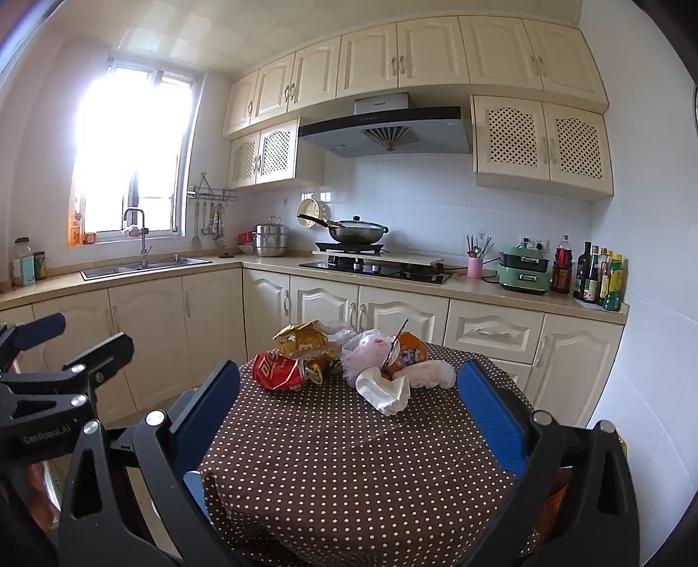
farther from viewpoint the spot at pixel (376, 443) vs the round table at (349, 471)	spot at pixel (376, 443)
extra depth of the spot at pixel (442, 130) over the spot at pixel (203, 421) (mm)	1045
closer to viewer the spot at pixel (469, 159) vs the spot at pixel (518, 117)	spot at pixel (518, 117)
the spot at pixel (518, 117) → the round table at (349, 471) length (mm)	1512
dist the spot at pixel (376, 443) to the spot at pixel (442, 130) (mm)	1340
